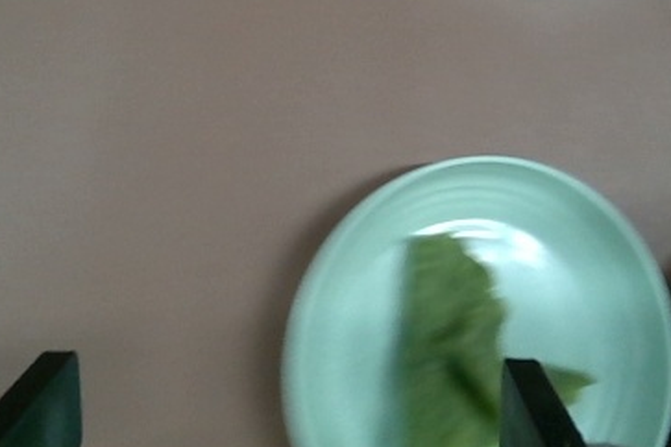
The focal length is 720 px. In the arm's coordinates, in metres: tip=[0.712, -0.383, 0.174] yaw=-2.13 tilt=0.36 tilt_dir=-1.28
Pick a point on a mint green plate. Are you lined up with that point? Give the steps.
Mint green plate: at (579, 279)
Spot straight below the gripper: (224, 321)
Offset right in the image: about 0.184 m
Offset up in the image: about 0.014 m
Image right, in the arm's axes = (cos(yaw), sin(yaw)) = (cos(-2.13), sin(-2.13)) = (-0.531, -0.848)
Image up, in the arm's axes = (-sin(yaw), cos(yaw)) = (0.848, -0.531)
Move = offset right * image right + offset up * image up = 0.184 * (-0.531, -0.848) + 0.014 * (0.848, -0.531) = (-0.086, -0.163) m
Target = tip + move = (0.712, -0.383) + (-0.086, -0.163) = (0.626, -0.546) m
Length of the move = sqrt((-0.086)^2 + (-0.163)^2) = 0.184 m
Lined up (within 0.02 m)? 0.184 >= 0.02, so no
